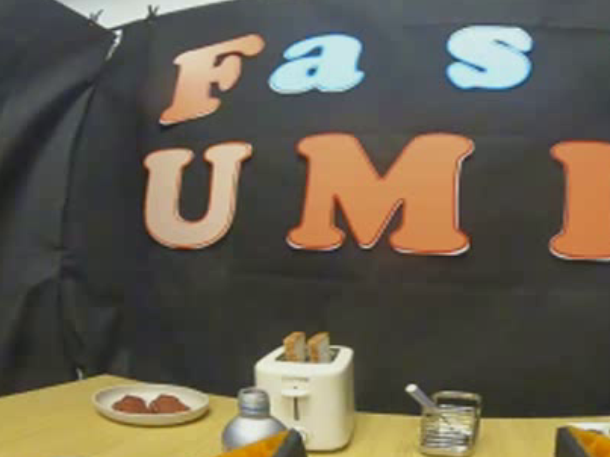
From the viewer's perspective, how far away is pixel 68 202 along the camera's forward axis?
4.072 feet

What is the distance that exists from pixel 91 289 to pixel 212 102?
595 mm

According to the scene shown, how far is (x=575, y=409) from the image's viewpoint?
2.628ft

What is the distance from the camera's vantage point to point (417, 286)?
3.085 ft

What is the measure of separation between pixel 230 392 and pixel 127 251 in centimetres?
46.4

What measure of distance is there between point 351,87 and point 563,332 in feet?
2.414

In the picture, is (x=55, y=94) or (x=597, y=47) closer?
(x=597, y=47)

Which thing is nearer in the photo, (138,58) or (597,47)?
(597,47)

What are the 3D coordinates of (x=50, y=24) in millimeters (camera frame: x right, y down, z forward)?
(-745, -648, 1137)

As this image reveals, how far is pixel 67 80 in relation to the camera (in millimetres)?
1194

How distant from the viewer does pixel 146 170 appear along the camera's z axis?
1.190 m

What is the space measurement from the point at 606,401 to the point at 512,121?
68.2 cm

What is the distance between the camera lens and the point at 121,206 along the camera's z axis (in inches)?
46.92

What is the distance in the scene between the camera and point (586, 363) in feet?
2.647

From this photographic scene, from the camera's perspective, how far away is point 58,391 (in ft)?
3.022

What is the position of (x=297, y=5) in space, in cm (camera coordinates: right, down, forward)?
(-4.9, -64.0, 113.2)

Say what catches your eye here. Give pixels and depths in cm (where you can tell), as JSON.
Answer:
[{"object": "bottle", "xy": [252, 419]}, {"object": "white toaster", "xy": [309, 394], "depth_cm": 65.7}, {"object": "small plate", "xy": [152, 403], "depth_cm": 81.9}, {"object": "small wire holder", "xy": [448, 424]}]
